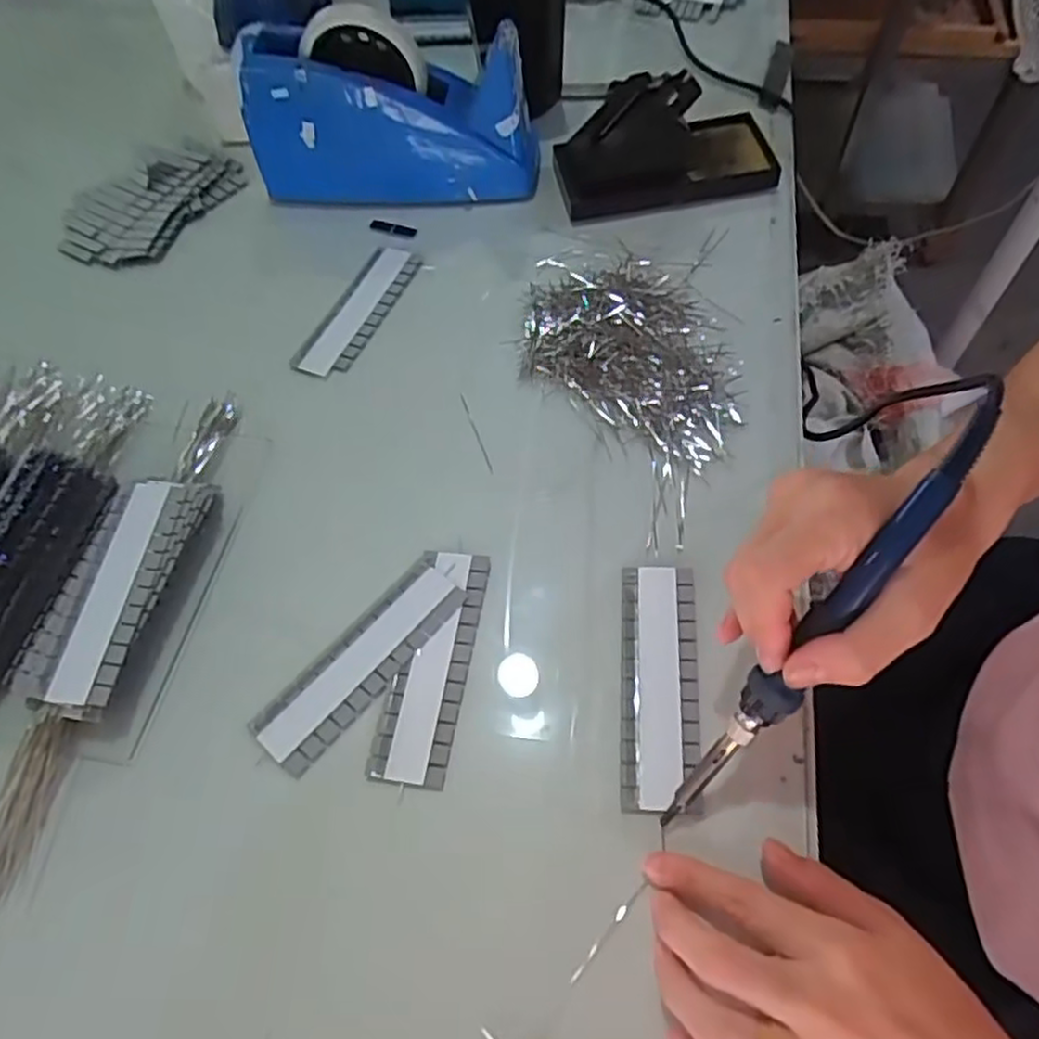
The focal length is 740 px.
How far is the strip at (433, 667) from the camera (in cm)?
38.8
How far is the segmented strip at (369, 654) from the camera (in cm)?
39.0
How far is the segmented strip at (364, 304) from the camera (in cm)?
52.1
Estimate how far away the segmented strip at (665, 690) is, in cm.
37.7
